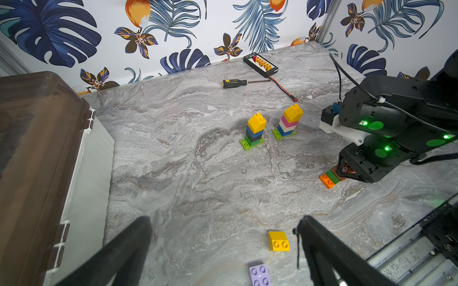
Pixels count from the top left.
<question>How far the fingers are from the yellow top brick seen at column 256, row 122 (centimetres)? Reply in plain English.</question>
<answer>The straight-line distance between the gripper tips and the yellow top brick seen at column 256, row 122 is 31.9 centimetres.</answer>
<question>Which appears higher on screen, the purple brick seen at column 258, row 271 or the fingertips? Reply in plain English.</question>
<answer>In the picture, the fingertips appear higher than the purple brick seen at column 258, row 271.</answer>
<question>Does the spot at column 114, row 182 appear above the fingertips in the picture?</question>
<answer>Yes.</answer>
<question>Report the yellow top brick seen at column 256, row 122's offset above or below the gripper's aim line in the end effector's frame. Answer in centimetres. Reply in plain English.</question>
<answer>The gripper's vertical error to the yellow top brick seen at column 256, row 122, expressed in its own frame, is 6.3 centimetres down.</answer>
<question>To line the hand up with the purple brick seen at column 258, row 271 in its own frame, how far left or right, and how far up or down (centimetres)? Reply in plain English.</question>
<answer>Aligning the claw with the purple brick seen at column 258, row 271 in the tool frame takes 6.0 centimetres right and 24.7 centimetres down.</answer>
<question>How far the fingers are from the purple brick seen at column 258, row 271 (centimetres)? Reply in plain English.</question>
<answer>The straight-line distance between the gripper tips and the purple brick seen at column 258, row 271 is 27.0 centimetres.</answer>
